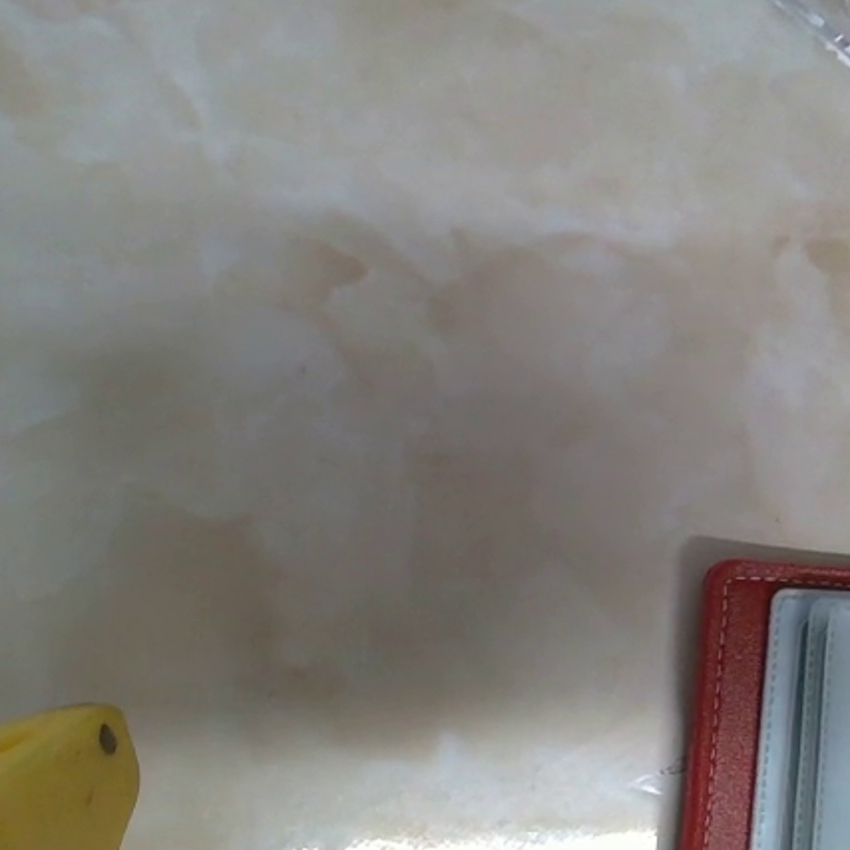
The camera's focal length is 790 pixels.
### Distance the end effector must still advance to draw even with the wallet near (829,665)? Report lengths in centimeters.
About 4 cm.

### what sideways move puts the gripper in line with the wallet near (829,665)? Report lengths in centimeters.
I'd say 6 cm to the right.

